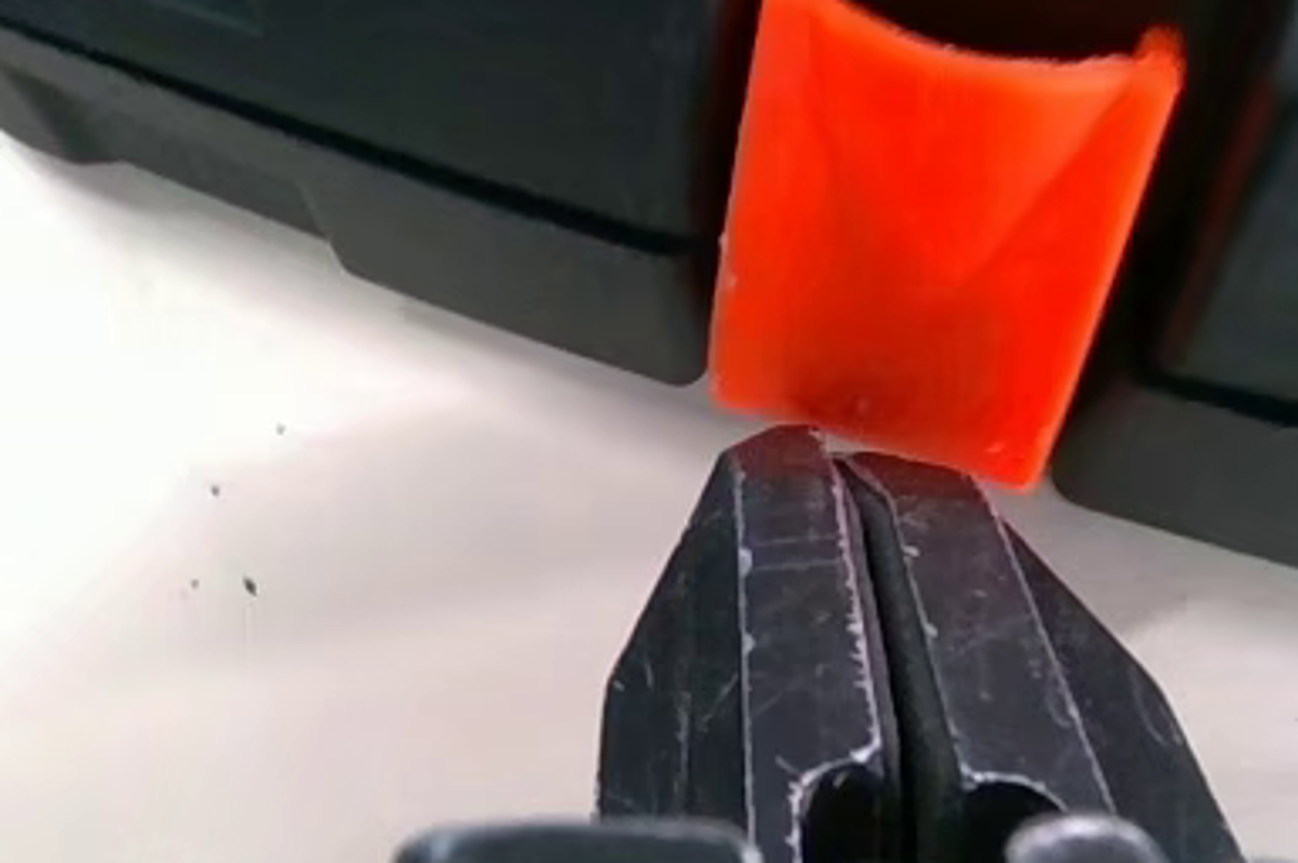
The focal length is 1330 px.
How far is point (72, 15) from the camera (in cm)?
11.1
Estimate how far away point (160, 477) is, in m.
0.13
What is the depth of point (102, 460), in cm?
13.4
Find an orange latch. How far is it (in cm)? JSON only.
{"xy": [932, 254], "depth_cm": 8.7}
